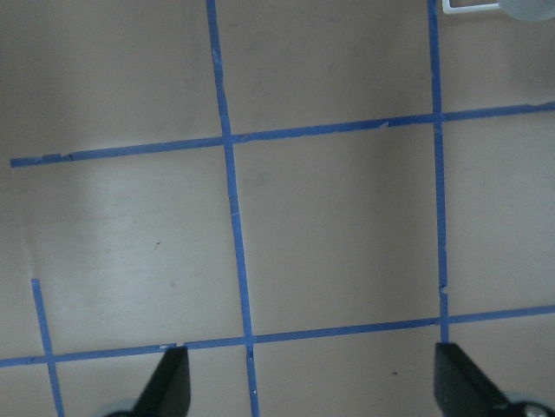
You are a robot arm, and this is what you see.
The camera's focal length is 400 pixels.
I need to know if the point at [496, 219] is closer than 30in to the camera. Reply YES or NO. YES
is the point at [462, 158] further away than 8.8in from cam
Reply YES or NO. YES
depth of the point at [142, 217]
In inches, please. about 18.4in
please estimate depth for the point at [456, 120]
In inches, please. about 17.8in
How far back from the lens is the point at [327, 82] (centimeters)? about 44.5cm
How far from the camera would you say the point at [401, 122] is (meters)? about 0.452m
